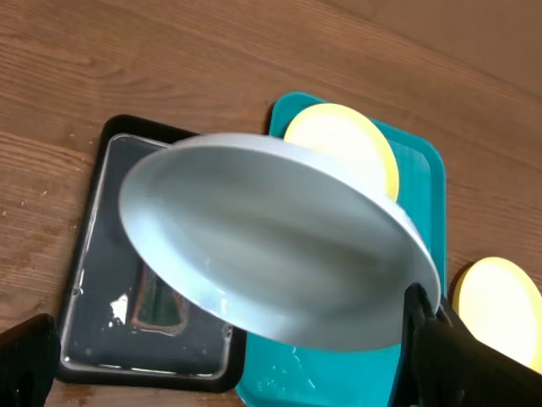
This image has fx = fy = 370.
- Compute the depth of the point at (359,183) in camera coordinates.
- Close to 15.8 centimetres.
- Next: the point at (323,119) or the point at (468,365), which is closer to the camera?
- Pretty sure it's the point at (468,365).
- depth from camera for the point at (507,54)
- 79.8 centimetres.
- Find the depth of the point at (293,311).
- 25.9 centimetres from the camera.
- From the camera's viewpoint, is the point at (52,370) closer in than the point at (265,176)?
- Yes.
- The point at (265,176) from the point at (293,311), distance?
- Roughly 12.4 centimetres in a straight line.
